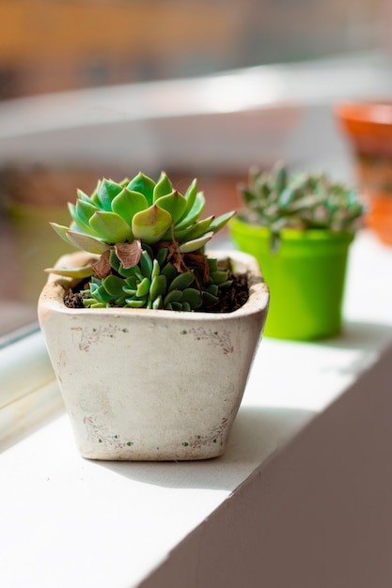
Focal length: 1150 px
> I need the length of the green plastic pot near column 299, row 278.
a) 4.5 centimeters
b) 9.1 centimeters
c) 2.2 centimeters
b
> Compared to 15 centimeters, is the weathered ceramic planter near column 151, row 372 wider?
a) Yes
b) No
b
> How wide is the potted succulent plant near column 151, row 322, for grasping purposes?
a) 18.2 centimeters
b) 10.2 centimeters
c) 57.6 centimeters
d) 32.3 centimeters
b
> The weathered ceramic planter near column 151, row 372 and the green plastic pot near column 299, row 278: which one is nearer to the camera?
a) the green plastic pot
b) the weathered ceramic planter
b
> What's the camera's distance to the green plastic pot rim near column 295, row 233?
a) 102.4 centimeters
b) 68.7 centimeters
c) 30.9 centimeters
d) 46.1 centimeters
b
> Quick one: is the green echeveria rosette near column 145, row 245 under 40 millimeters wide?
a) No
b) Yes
a
